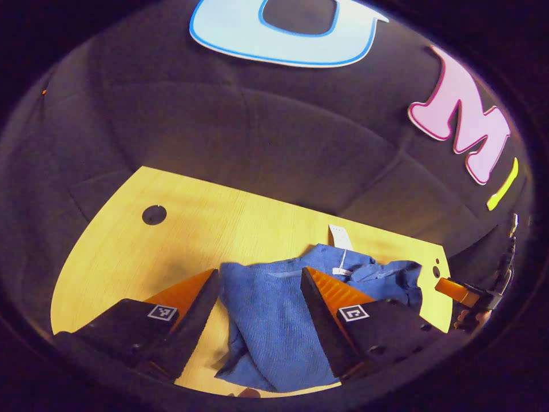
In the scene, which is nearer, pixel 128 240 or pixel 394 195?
pixel 128 240

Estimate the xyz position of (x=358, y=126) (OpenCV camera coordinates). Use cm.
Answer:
(15.6, -16.3, 27.9)

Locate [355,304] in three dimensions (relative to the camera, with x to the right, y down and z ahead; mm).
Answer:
(50, 66, 87)

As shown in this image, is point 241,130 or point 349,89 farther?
point 241,130

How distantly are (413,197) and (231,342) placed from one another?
52.2cm

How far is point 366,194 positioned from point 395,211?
0.12 m

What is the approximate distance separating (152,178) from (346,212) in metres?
0.52

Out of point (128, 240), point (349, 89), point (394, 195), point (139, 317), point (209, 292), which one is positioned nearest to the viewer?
point (139, 317)

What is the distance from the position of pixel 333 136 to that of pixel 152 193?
16.36 inches

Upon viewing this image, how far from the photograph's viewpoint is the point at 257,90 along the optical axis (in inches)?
9.91

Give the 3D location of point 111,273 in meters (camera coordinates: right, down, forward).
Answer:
(-0.288, 0.138, 0.208)

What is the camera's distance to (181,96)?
0.853 feet

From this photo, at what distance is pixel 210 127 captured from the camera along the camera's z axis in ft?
1.05

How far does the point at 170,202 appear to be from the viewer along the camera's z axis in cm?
35.5

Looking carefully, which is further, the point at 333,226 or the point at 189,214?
the point at 333,226

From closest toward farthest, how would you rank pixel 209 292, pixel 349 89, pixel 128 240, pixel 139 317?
pixel 139 317 < pixel 209 292 < pixel 349 89 < pixel 128 240

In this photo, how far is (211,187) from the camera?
417 millimetres

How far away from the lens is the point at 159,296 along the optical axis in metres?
0.09

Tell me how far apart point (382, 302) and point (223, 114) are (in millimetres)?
373

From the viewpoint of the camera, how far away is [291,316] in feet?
0.78

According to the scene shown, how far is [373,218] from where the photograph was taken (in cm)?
45.9

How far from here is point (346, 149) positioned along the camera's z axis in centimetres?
32.3

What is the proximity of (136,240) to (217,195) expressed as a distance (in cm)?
21.3
